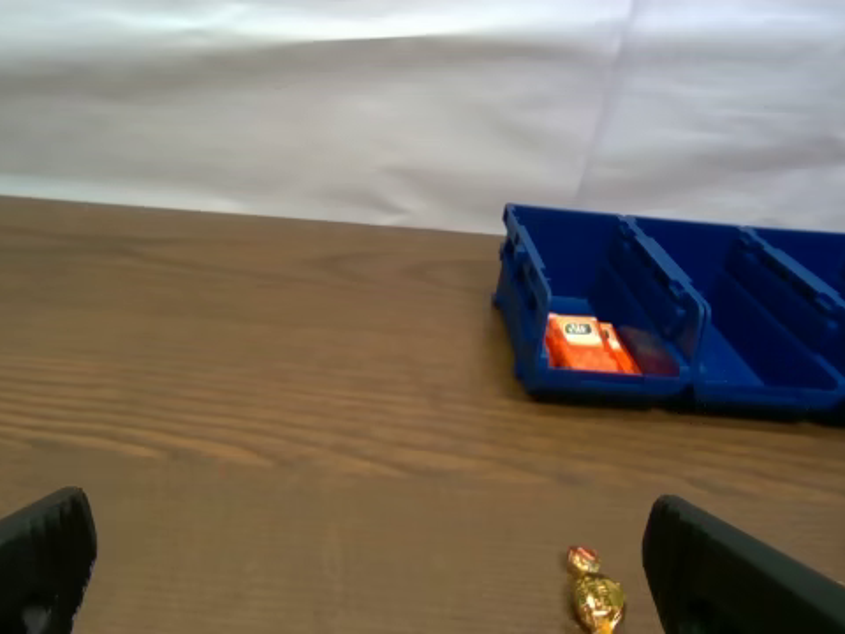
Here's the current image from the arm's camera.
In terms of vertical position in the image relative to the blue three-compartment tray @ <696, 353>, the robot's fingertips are further down.
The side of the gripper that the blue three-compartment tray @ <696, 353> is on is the right.
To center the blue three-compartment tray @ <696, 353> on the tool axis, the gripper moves 194 millimeters to the right and 102 millimeters down.
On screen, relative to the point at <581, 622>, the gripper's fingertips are higher.
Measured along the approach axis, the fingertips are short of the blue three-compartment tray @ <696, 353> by 247 millimeters.
